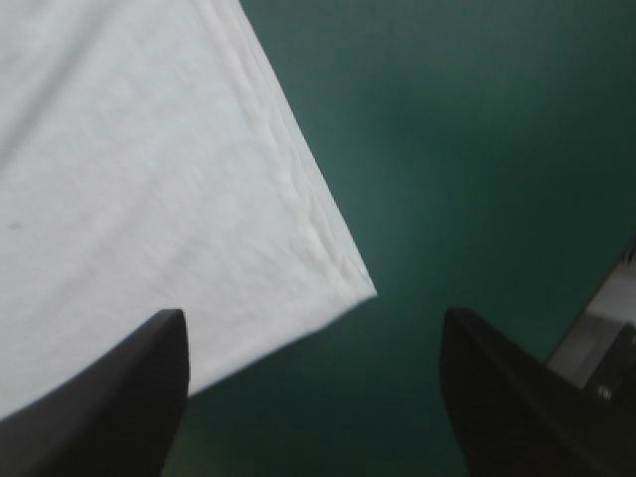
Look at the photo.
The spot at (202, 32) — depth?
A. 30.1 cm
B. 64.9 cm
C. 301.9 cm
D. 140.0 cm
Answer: A.
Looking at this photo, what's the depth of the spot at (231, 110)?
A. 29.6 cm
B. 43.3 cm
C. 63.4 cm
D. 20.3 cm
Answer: A.
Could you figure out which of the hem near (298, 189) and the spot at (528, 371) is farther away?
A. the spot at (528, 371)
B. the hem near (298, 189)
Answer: B.
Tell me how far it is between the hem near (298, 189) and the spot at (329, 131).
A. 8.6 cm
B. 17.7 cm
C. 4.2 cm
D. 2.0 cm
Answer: C.
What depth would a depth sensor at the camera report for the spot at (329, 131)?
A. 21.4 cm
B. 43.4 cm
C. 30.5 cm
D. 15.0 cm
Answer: C.
